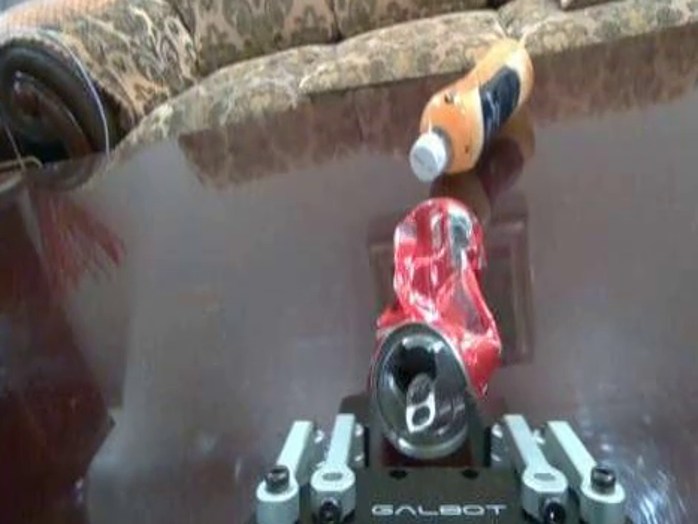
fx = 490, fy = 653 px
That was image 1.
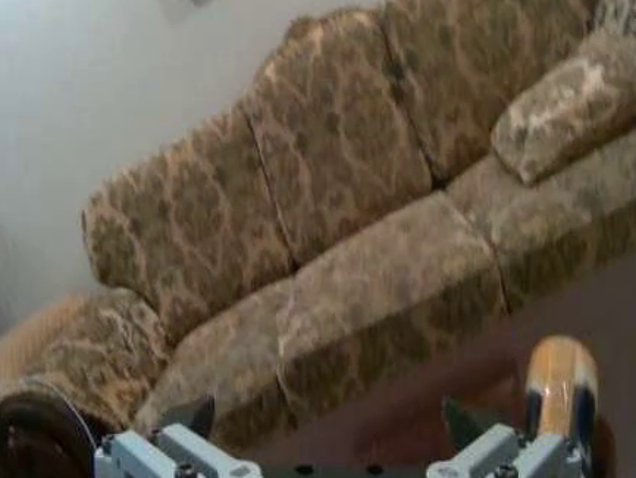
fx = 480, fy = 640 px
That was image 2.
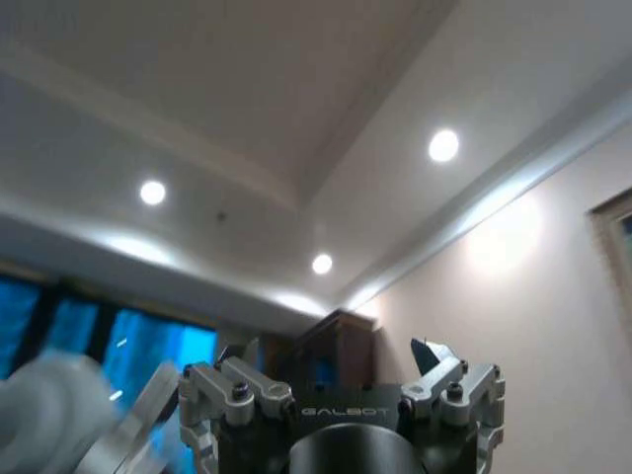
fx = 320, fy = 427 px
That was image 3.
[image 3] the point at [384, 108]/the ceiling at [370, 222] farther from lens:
The ceiling at [370, 222]
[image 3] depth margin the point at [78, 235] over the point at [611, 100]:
87.1 centimetres
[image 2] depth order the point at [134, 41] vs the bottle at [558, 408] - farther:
The point at [134, 41]
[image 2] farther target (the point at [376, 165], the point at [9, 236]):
The point at [9, 236]
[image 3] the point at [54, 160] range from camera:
233.9 centimetres
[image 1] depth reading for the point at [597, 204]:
40.3 centimetres
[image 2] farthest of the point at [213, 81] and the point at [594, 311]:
The point at [213, 81]
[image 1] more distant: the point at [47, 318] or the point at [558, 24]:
The point at [558, 24]
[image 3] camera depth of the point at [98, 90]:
203.1 centimetres
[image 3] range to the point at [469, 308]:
228.5 centimetres
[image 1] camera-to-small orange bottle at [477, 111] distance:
46.2 centimetres
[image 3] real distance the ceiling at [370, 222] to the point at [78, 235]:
245.6 centimetres
